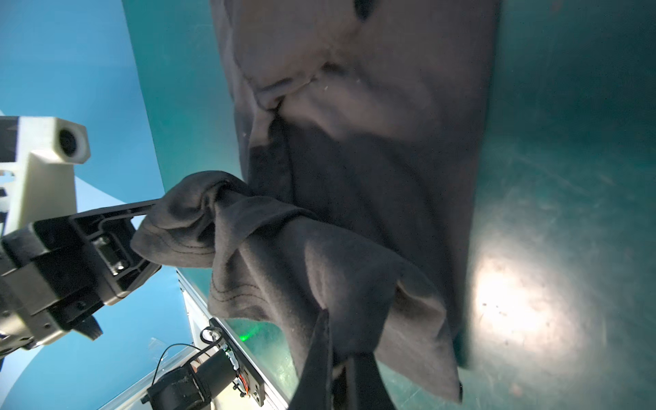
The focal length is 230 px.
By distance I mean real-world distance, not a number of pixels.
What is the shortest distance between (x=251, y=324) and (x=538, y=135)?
1.424 ft

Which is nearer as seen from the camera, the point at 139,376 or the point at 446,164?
the point at 446,164

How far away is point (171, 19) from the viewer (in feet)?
1.020

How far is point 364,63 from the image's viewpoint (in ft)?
0.423

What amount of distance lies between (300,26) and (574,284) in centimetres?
18.9

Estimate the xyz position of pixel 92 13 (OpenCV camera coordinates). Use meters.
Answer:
(-0.422, -0.298, 0.409)

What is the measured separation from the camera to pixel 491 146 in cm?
11.9

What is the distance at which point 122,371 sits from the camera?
24.95 inches

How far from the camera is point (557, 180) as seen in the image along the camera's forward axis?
10.6 centimetres

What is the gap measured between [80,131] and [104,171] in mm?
399

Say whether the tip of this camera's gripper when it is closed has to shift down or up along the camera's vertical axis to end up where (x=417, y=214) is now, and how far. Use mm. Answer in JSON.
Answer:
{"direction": "up", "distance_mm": 39}

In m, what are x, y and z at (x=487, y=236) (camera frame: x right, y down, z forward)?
(0.090, 0.023, 0.130)

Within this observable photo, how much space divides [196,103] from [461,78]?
332mm

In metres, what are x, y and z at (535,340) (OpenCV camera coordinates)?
(0.114, 0.077, 0.127)

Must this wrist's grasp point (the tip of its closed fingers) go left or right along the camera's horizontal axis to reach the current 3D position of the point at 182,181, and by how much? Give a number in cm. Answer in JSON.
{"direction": "left", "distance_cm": 10.9}

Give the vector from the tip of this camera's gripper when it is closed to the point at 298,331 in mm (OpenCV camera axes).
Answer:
(-12, 7, 8)

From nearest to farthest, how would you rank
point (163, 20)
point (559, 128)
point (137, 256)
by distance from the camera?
point (559, 128), point (137, 256), point (163, 20)

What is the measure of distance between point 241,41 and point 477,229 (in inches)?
7.20

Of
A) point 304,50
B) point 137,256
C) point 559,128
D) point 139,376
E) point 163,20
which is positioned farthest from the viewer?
point 139,376

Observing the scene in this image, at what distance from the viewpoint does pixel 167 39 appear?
1.092 ft

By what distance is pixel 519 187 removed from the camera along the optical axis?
4.54 inches

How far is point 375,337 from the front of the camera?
7.8 cm

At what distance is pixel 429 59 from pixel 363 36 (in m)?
0.037

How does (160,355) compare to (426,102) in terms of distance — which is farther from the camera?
(160,355)

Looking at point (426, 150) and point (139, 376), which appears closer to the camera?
point (426, 150)

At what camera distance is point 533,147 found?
0.109 m

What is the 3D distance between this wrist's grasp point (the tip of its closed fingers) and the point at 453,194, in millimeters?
91
